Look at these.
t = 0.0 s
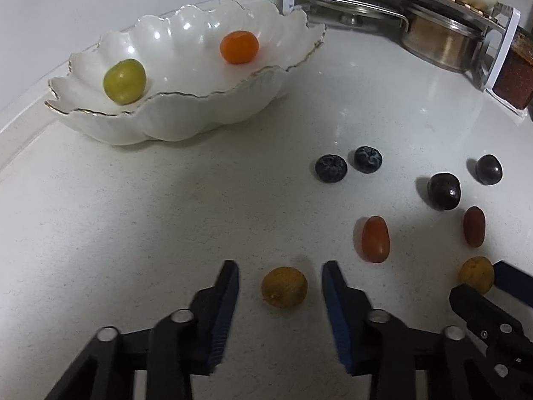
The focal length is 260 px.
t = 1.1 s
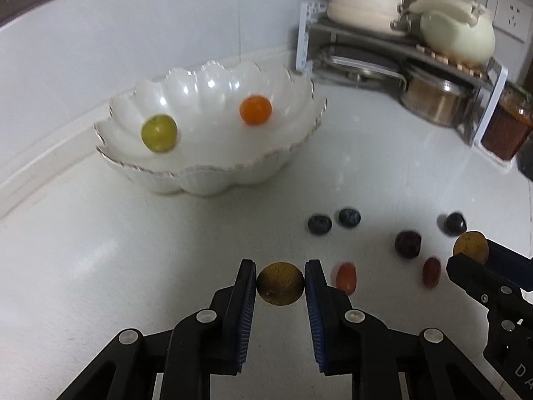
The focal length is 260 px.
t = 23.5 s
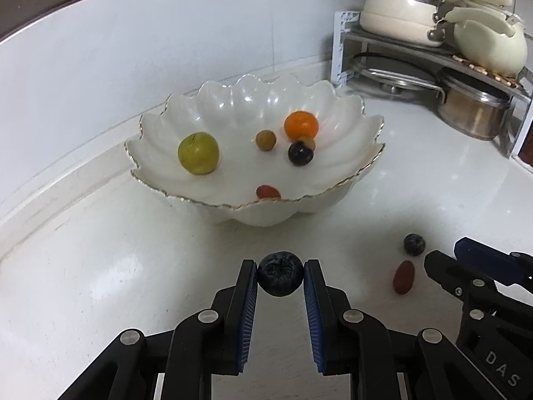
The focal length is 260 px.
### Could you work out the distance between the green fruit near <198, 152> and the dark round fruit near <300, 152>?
113 millimetres

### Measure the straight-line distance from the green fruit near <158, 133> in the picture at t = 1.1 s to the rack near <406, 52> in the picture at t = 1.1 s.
413 millimetres

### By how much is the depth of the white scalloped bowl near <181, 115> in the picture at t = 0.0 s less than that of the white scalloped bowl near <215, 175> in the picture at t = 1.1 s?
63 millimetres

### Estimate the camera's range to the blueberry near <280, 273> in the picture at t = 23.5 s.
114 millimetres

